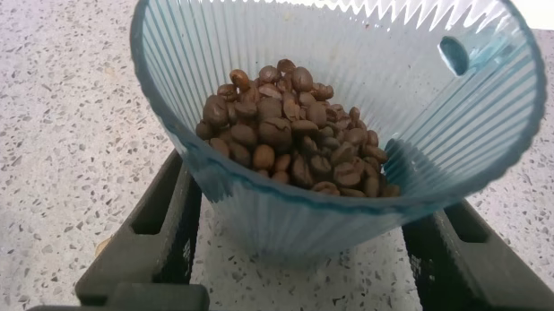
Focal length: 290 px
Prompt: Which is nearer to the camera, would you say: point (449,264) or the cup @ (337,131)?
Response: Point (449,264)

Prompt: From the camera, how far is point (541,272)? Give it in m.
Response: 0.149 m

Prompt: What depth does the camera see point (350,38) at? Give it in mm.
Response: 130 mm

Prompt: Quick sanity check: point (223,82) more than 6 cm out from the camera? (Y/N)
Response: Y

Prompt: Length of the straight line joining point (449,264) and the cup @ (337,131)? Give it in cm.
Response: 5.9 cm

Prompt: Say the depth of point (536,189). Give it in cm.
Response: 17.3 cm

